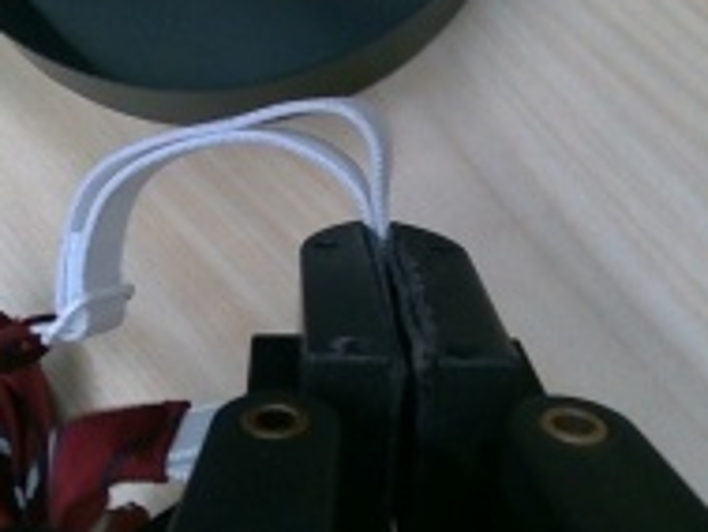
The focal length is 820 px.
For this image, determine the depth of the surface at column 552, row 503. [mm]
63mm
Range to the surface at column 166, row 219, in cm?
20cm
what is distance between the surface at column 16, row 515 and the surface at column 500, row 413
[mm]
139mm
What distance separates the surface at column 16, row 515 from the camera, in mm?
177mm
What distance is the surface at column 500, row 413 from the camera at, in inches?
3in
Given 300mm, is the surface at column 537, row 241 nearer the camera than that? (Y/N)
Y
